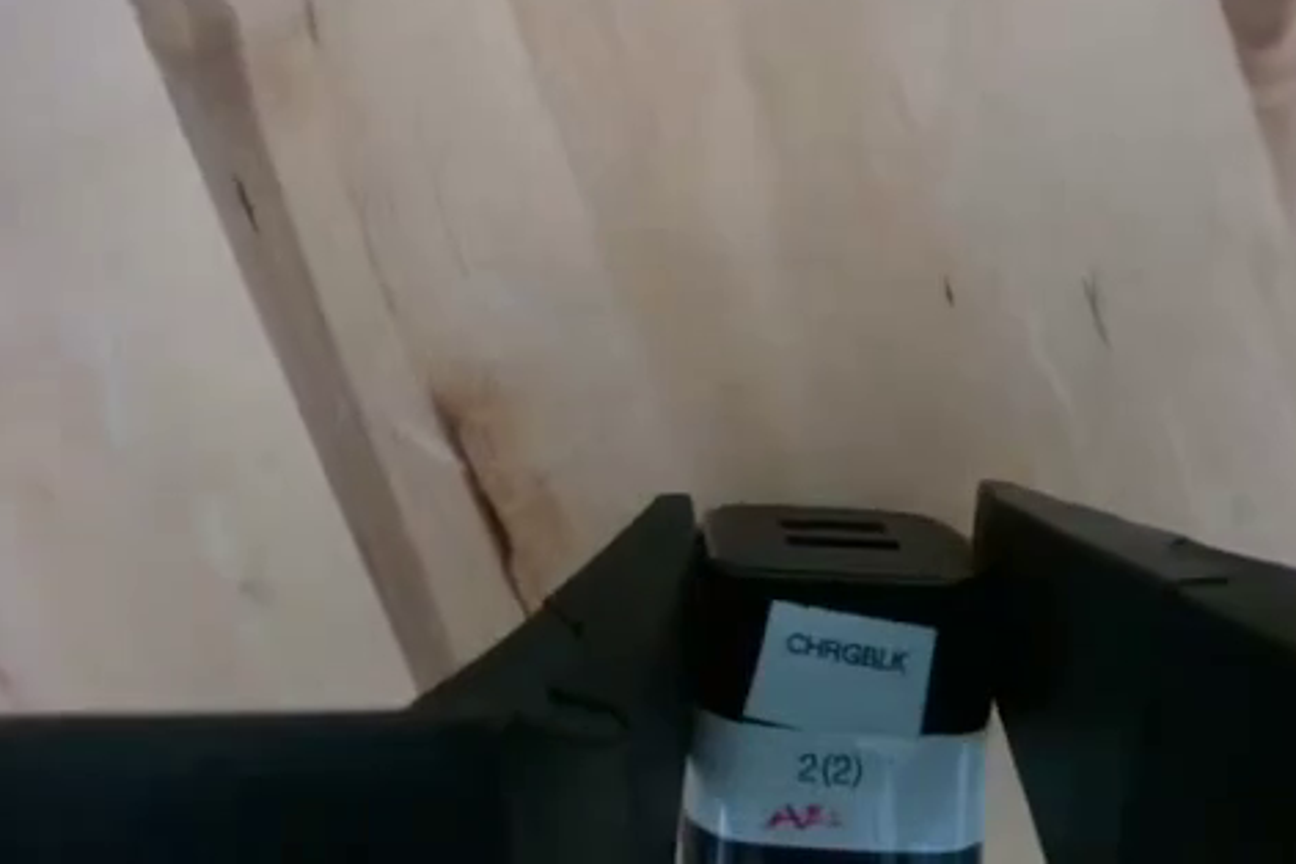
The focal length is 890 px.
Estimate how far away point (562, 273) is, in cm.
11.3
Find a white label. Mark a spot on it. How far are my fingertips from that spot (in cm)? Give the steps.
Where the fingertips would meet: at (811, 523), depth ≈ 10.9 cm
White label: at (840, 681), depth ≈ 8.2 cm
Ahead = object depth - fingertip depth = 8.2 - 10.9 = -2.7 cm
Right of the fingertips ≈ 0.0 cm
Down from the fingertips ≈ 1.0 cm
Distance = √(ahead² + right² + down²) = √((-2.7)² + 0.0² + 1.0²) = 2.9 cm
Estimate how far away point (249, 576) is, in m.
0.113
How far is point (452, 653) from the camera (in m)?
0.115
